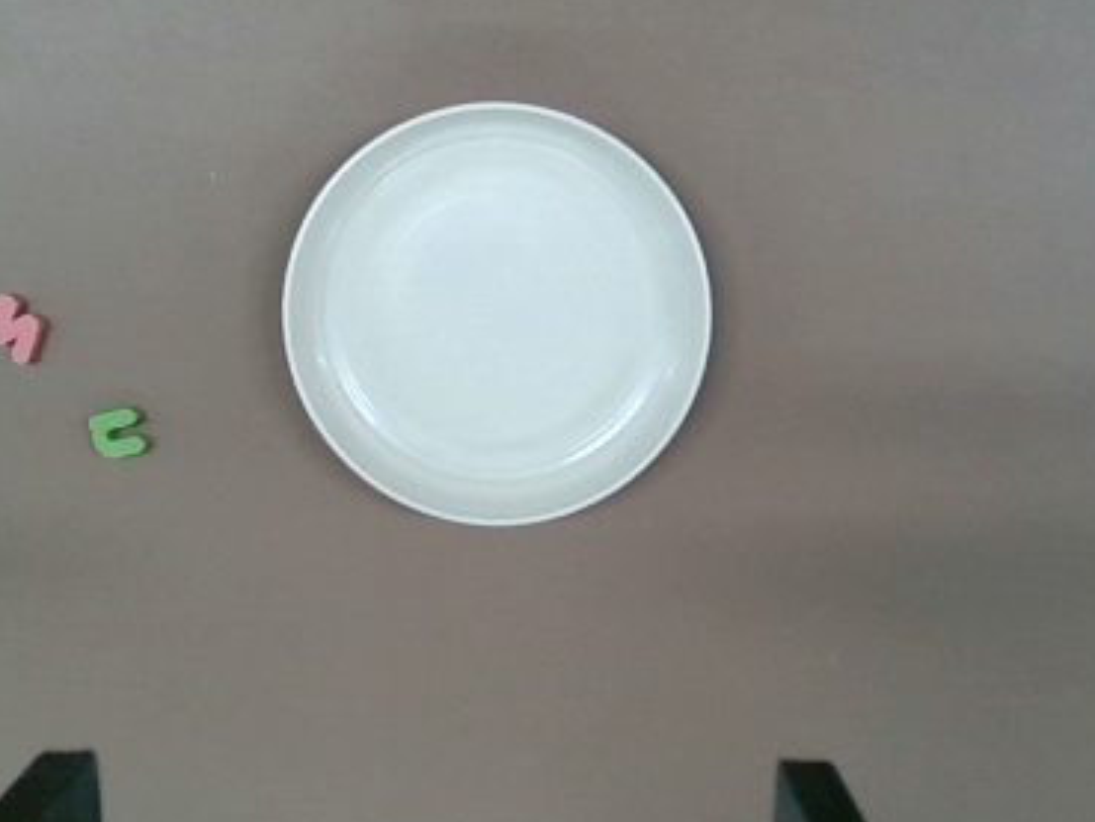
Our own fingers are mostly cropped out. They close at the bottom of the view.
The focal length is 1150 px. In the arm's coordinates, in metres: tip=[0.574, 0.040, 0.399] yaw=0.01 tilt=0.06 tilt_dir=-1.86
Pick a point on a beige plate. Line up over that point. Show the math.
Beige plate: pixel (500, 316)
Where the gripper would land: (507, 349)
Gap right in the picture ≈ -0.003 m
Gap up in the picture ≈ 0.016 m
Picture right, in the arm's axes = (cos(yaw), sin(yaw)) = (cos(0.01), sin(0.01)) = (1.000, 0.010)
Picture up, in the arm's axes = (-sin(yaw), cos(yaw)) = (-0.010, 1.000)
Move = gap right × picture right + gap up × picture up = -0.003 × (1.000, 0.010) + 0.016 × (-0.010, 1.000) = (-0.003, 0.016) m
Target = tip + move = (0.574, 0.040) + (-0.003, 0.016) = (0.571, 0.056) m
Distance to move = √((-0.003)² + 0.016²) = 0.016 m
Lined up to begin with (within 0.02 m)? 0.016 < 0.02, so yes
